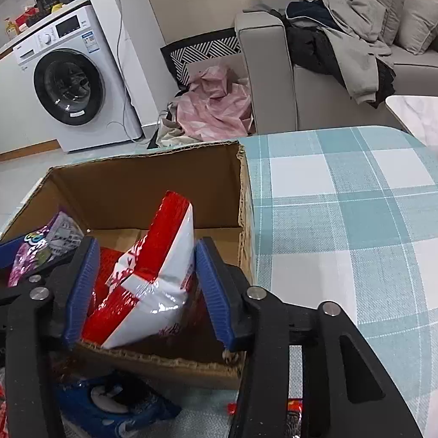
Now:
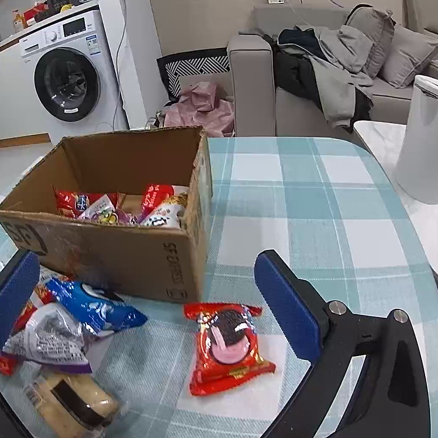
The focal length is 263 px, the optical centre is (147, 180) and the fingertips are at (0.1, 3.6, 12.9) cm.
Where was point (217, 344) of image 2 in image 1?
out of view
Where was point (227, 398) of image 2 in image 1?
out of view
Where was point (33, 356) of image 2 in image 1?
out of view
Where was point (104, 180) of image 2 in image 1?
[111, 213]
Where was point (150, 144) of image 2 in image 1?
[169, 166]
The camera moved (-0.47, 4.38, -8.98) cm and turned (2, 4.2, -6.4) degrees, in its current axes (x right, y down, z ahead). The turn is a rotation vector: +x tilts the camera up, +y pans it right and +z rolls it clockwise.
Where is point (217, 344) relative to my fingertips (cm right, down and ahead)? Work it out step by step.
Match in image 1: out of view, so can't triangulate
Depth ~ 16.1 cm
Right of the camera ~ 5.2 cm
Down from the camera ~ 12.1 cm
From the fingertips = (right, down, depth) - fingertips = (5.2, 12.1, 16.1) - (0.1, 3.6, 12.9) = (5.1, 8.5, 3.2) cm
Between the fingers? no
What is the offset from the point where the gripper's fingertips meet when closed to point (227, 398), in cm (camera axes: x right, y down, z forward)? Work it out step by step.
Match in image 1: out of view, so can't triangulate
Depth ~ 14.0 cm
Right of the camera ~ 6.1 cm
Down from the camera ~ 16.6 cm
From the fingertips = (right, down, depth) - fingertips = (6.1, 16.6, 14.0) - (0.1, 3.6, 12.9) = (6.0, 13.0, 1.1) cm
Between the fingers? no
